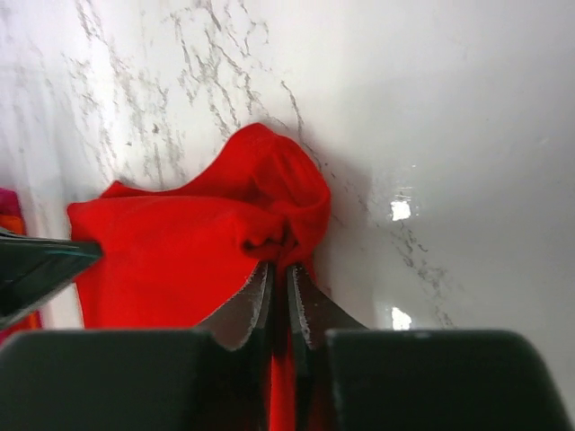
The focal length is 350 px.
The distance between the lens and the spot at pixel (270, 273) is 13 centimeters.
Comparing the spot at pixel (558, 268) and the spot at pixel (386, 244), the smaller distance from the camera belongs to the spot at pixel (558, 268).
Seen from the camera, the spot at pixel (390, 417) lies at a depth of 3 centimeters.
Between the spot at pixel (263, 326) and the spot at pixel (317, 127), the one more in the foreground is the spot at pixel (263, 326).
